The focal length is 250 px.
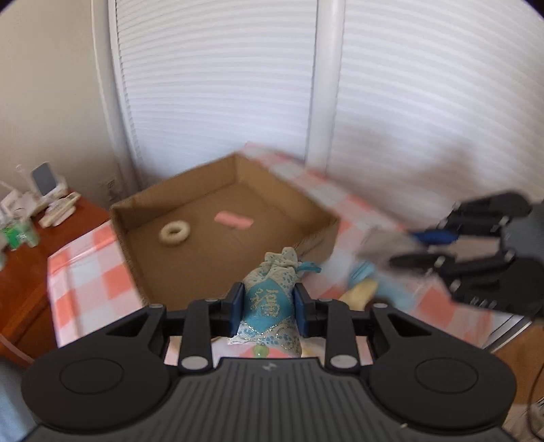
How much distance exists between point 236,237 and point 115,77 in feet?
2.698

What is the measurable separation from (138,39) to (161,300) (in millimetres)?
785

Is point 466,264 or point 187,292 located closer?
point 466,264

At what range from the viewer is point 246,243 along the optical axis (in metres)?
0.367

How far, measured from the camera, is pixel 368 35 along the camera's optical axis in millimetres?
326

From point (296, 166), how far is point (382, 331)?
509 mm

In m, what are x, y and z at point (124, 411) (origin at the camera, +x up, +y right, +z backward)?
(-0.041, -0.032, -0.038)

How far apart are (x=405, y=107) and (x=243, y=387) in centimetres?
49.5

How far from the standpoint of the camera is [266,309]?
0.129 metres

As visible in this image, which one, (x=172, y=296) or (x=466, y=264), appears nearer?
(x=466, y=264)

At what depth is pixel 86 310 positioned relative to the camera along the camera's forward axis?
11.17 inches

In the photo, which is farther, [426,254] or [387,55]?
[387,55]

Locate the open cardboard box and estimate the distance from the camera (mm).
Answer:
(136,221), 385 mm

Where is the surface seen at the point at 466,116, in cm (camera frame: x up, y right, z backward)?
(20.5, 36.0, -32.2)

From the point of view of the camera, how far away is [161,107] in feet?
2.300

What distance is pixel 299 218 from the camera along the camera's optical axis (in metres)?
0.388

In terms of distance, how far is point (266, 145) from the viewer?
0.629m

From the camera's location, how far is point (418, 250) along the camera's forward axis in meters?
0.195
